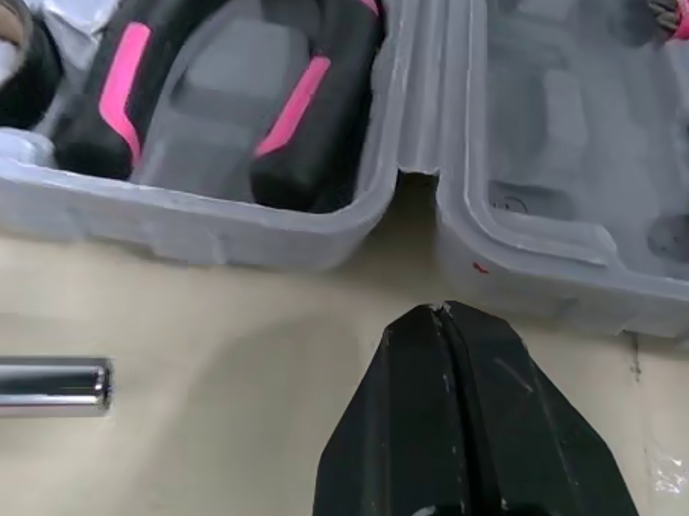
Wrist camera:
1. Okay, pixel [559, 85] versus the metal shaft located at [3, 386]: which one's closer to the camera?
metal shaft located at [3, 386]
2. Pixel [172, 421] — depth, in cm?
10.0
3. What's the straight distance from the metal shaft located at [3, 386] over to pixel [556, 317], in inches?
3.8
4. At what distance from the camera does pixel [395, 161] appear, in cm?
11.0
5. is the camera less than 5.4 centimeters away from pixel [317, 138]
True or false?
False
